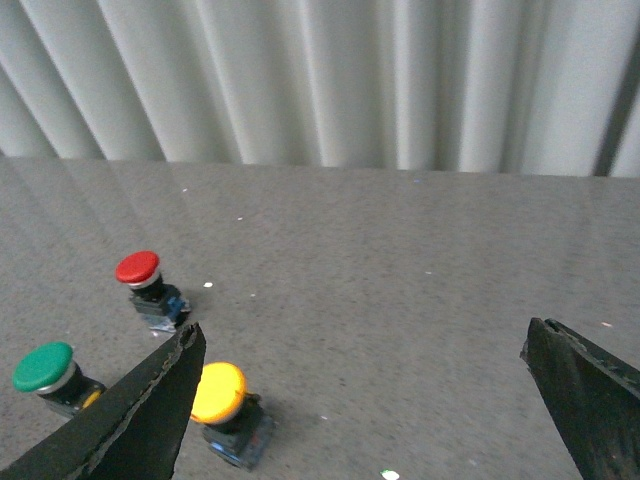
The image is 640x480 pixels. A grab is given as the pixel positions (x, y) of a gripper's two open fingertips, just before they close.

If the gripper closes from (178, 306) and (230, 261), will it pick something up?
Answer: No

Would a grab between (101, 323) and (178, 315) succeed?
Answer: No

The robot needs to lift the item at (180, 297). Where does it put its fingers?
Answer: [[110, 298], [188, 284]]

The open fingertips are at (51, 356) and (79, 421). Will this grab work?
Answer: Yes

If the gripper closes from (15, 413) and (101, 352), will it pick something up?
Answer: Yes

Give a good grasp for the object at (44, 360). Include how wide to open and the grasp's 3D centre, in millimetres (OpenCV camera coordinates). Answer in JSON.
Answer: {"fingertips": [[22, 420], [100, 356]], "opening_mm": 61, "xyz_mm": [-193, 107, 296]}

